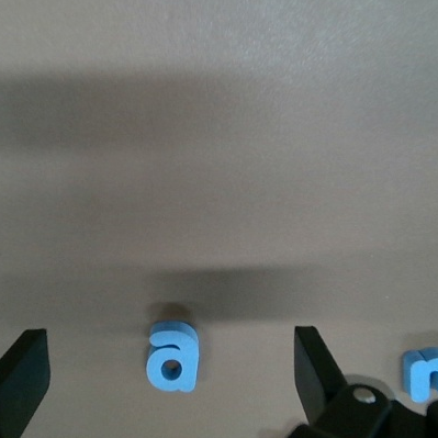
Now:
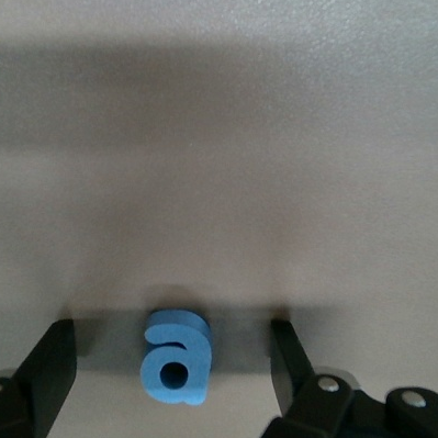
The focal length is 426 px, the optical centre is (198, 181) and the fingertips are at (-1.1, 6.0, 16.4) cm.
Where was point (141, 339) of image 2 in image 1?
[145, 342]
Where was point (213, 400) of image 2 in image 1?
[201, 388]
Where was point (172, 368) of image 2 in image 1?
[170, 364]
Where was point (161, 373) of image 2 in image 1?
[162, 368]
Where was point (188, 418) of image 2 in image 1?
[182, 402]
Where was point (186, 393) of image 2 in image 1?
[180, 383]
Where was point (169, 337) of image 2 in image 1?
[167, 341]
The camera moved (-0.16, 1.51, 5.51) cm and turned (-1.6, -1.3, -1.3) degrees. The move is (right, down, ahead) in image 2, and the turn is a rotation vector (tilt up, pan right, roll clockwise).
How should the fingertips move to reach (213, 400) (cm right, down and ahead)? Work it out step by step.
In image 1: (201, 388)
Lens distortion: small
Corrected for the turn = (201, 388) rotated by (1.6, 1.3, 1.3) degrees = (206, 374)
Parallax in y = 374 - 400 = -26 px
Pixels from centre = 374 - 181 = 193 px
Depth = (focal length * move down - pixels from centre * move ahead) / parallax = (426 * 1.51 - 193 * 5.51) / (-26) = (643.26 - 1063.43) / (-26) = -420.17 / (-26) = 16.2 cm
Right of the camera = (x - centre x) * depth / focal length = (213 - 198) * 16.2 / 426 = 0.6 cm
Down from the camera = (y - centre y) * depth / focal length = (400 - 181) * 16.2 / 426 = 8.3 cm
From the fingertips = (right, down, depth) - fingertips = (0.6, 8.3, 16.2) - (-1.1, 6.0, 16.4) = (1.7, 2.3, -0.2) cm
If I closed now, would that point be between the fingertips? no
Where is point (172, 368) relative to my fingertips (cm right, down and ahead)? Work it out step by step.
In image 1: (170, 364)
Lens distortion: small
Corrected for the turn = (170, 364) rotated by (1.6, 1.3, 1.3) degrees = (176, 349)
Parallax in y = 349 - 368 = -19 px
Pixels from centre = 349 - 181 = 168 px
Depth = (focal length * move down - pixels from centre * move ahead) / parallax = (426 * 1.51 - 168 * 5.51) / (-19) = (643.26 - 925.68) / (-19) = -282.42 / (-19) = 14.9 cm
Right of the camera = (x - centre x) * depth / focal length = (172 - 198) * 14.9 / 426 = -0.9 cm
Down from the camera = (y - centre y) * depth / focal length = (368 - 181) * 14.9 / 426 = 6.5 cm
From the fingertips = (right, down, depth) - fingertips = (-0.9, 6.5, 14.9) - (-1.1, 6.0, 16.4) = (0.2, 0.5, -1.5) cm
If I closed now, would that point be between the fingertips? yes
